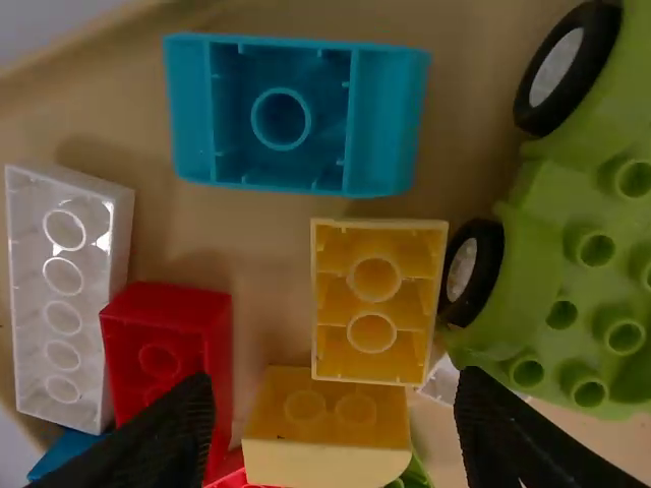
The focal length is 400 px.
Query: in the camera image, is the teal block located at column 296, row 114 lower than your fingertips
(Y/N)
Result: N.
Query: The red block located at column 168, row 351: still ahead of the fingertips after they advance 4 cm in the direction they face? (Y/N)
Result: N
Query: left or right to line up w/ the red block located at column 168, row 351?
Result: Looks like left.
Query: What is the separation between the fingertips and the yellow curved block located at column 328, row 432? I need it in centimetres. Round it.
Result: It's 3 cm.
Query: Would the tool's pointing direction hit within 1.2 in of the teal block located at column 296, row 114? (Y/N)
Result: N
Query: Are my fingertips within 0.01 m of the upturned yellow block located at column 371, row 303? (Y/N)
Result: N
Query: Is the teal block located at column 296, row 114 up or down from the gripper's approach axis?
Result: Move up.
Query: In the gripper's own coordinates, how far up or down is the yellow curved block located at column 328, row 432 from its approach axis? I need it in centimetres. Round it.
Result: You'd move 3 cm down.
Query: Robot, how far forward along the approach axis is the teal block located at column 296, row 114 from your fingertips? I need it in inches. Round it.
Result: It's 1 in.
